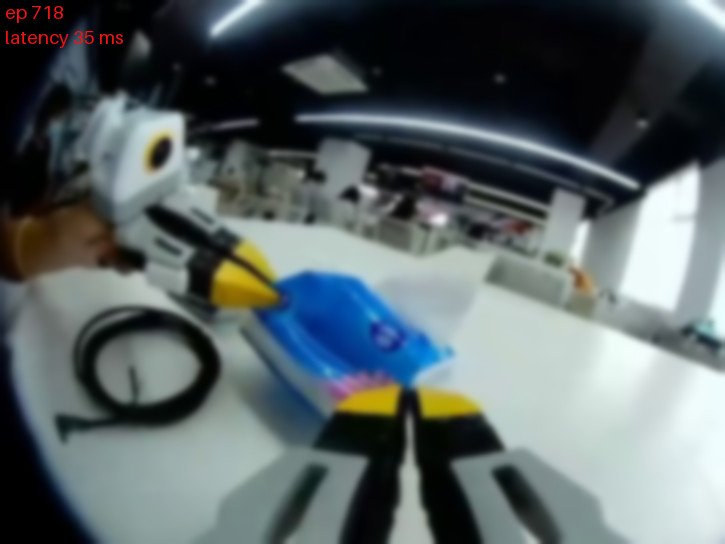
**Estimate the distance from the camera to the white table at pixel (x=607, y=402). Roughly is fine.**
9 inches.

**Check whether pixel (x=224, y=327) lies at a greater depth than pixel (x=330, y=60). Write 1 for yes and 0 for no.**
0

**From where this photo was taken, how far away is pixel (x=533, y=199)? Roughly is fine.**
174 inches.

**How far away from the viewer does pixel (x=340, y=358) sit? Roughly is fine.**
6 inches.

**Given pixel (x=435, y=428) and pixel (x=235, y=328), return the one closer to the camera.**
Pixel (x=435, y=428).

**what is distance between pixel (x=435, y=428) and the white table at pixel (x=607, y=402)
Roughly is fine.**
14 inches.

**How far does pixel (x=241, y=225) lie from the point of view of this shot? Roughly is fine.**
31 inches.

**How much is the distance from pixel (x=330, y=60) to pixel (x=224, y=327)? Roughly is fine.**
141 inches.

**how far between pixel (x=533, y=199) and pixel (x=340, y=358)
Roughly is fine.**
222 inches.

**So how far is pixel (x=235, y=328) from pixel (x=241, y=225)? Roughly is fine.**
24 inches.

